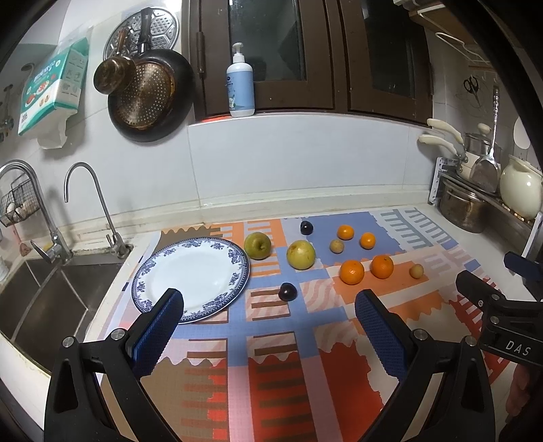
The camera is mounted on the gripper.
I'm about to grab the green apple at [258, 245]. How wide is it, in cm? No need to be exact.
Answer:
Approximately 5 centimeters
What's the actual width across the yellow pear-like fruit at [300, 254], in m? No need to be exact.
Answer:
Approximately 0.05 meters
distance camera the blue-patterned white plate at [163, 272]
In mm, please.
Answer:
Approximately 352 millimeters
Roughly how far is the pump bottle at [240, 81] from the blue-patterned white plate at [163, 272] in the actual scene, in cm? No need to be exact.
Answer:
Approximately 43 centimeters
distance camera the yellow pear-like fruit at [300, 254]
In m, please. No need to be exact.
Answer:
Approximately 0.33 meters
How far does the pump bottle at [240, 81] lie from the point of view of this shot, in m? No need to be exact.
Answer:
Approximately 0.37 meters
